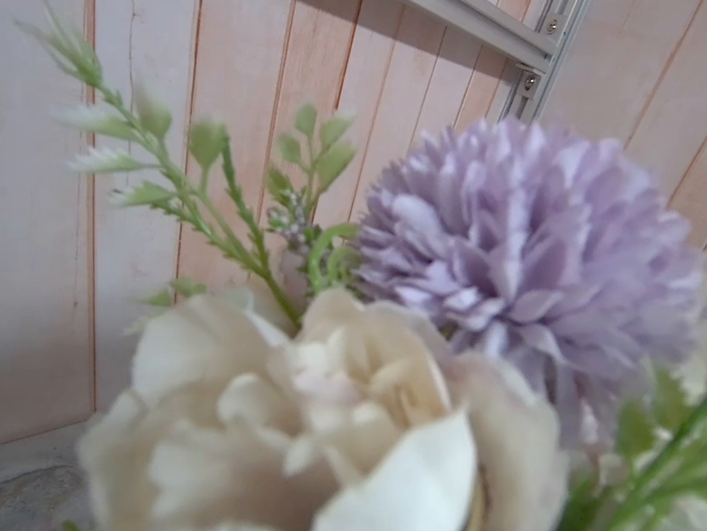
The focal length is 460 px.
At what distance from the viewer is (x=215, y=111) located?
379 mm

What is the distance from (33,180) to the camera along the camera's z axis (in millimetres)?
321

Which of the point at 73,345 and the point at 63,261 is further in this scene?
the point at 73,345

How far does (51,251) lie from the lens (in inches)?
13.53

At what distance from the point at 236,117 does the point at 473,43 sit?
0.974ft

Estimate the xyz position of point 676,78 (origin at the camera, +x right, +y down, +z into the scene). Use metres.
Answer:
(0.362, -0.193, 0.499)

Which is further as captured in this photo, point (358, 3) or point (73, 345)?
point (358, 3)

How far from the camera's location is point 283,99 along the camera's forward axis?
413mm

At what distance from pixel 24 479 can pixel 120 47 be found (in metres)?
0.285

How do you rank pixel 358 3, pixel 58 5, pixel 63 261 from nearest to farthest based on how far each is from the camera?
pixel 58 5 → pixel 63 261 → pixel 358 3

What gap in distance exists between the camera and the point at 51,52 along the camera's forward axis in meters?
0.301

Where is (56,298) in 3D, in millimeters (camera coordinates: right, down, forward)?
(-221, 24, 358)

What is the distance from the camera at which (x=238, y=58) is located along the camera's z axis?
0.375m

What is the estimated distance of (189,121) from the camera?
37.0cm

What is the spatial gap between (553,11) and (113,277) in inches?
21.95

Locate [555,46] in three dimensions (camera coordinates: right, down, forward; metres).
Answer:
(0.249, -0.248, 0.562)

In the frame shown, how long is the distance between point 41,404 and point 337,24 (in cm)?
38.5

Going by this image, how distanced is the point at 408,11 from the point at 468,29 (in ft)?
0.199

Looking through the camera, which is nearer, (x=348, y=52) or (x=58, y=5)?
(x=58, y=5)

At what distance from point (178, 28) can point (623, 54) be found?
0.488m

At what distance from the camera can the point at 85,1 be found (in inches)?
11.87

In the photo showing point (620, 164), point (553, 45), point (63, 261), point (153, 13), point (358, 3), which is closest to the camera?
point (620, 164)

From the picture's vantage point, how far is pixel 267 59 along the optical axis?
1.278ft
